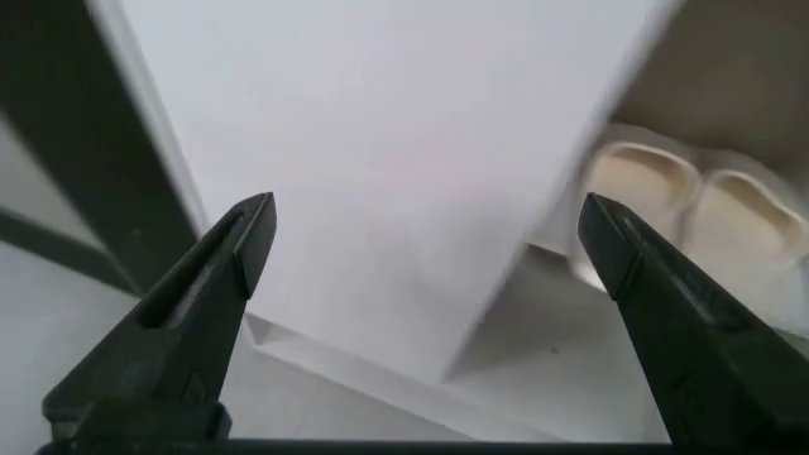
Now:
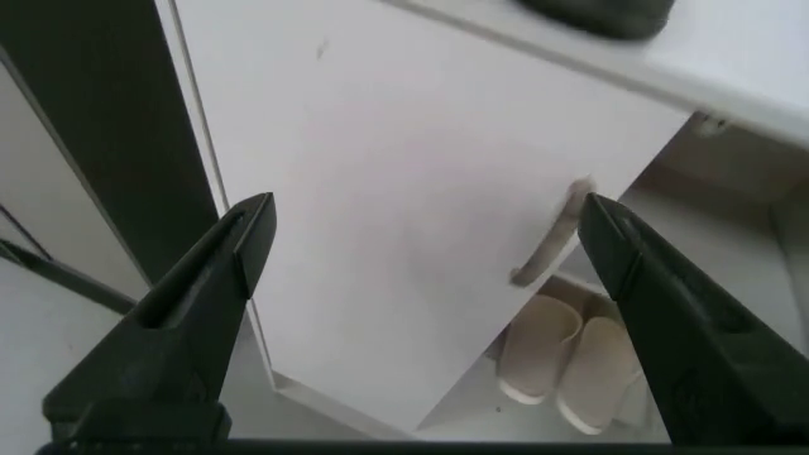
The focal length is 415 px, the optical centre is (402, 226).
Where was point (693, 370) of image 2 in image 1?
on the gripper
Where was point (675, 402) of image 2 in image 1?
on the gripper
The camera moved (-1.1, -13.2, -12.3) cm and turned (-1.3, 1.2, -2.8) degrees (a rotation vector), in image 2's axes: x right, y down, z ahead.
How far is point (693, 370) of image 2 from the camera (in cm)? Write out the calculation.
Match in image 1: it moves with the camera, so can't triangulate
Depth ~ 8.1 cm
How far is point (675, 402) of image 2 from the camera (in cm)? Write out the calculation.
Match in image 1: it moves with the camera, so can't triangulate
Depth ~ 8.7 cm
